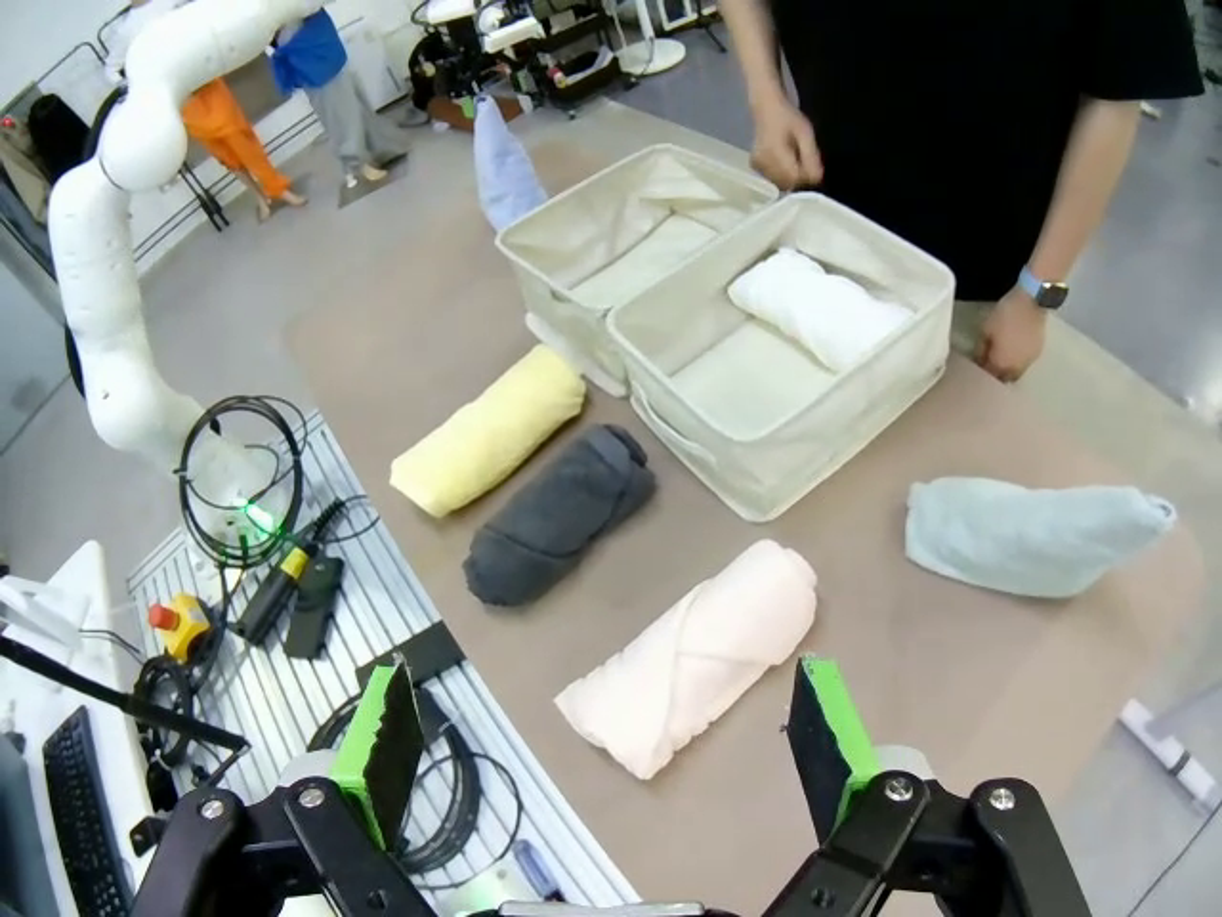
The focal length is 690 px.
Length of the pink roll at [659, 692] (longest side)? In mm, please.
220 mm
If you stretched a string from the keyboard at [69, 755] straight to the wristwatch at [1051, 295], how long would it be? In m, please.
1.484 m
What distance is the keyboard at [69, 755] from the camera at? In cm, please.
77.8 cm
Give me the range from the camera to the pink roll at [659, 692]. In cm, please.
50.6 cm
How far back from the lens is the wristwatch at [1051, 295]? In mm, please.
639 mm
